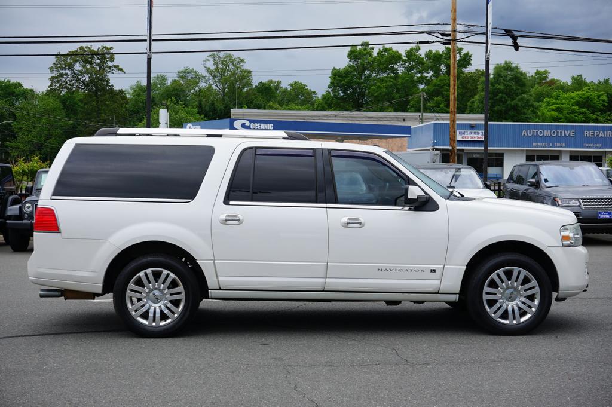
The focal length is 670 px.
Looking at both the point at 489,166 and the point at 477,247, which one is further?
the point at 489,166

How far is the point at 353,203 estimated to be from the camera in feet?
21.4

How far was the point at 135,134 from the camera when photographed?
22.3ft

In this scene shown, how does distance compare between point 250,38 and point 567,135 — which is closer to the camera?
point 250,38

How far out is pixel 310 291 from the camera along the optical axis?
646 centimetres

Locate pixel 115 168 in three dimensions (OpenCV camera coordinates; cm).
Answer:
(-187, -35, 660)

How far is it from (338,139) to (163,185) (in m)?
44.5

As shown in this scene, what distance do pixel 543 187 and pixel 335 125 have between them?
111ft

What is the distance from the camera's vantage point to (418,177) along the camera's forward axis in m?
6.66

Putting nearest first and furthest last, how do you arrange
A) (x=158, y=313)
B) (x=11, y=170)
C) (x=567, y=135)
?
1. (x=158, y=313)
2. (x=11, y=170)
3. (x=567, y=135)

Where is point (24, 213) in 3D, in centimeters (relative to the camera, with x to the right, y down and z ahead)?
(-588, 20, 1405)

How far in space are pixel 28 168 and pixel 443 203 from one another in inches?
1508

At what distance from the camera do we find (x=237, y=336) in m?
6.66

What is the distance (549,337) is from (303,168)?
2.92m

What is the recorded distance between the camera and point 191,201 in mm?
6477

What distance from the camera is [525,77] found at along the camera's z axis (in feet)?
253

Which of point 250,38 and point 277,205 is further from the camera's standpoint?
point 250,38

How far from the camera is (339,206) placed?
647 centimetres

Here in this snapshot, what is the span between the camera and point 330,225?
6.42 meters

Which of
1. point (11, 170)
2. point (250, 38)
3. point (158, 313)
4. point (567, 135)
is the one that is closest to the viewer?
point (158, 313)

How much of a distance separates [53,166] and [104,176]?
21.9 inches

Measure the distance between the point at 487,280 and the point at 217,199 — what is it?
8.98 ft

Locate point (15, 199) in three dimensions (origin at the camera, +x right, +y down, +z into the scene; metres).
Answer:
(-6.43, -0.08, 14.88)
